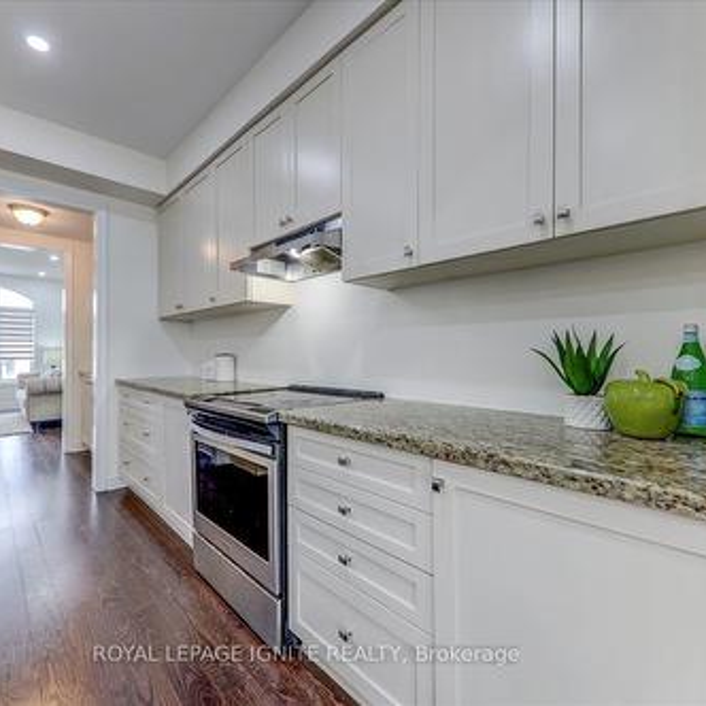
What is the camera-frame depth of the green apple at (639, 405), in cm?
106.1
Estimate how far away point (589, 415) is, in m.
1.238
